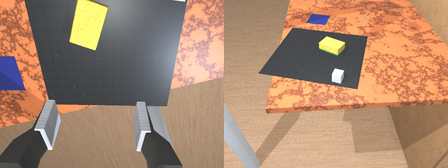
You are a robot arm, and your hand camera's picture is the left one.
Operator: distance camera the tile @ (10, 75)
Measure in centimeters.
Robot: The tile @ (10, 75) is at a depth of 45.5 centimeters.
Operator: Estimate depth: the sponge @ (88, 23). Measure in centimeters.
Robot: Along the camera's viewing axis, the sponge @ (88, 23) is 34.6 centimeters out.
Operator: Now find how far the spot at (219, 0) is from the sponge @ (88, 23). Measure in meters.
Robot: The Euclidean distance from the sponge @ (88, 23) to the spot at (219, 0) measures 0.284 meters.
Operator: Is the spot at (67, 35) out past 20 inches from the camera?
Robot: No.
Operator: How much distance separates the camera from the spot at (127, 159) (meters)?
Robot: The spot at (127, 159) appears at a camera distance of 1.986 meters.
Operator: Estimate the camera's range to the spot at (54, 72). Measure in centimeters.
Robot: The depth of the spot at (54, 72) is 44.6 centimeters.
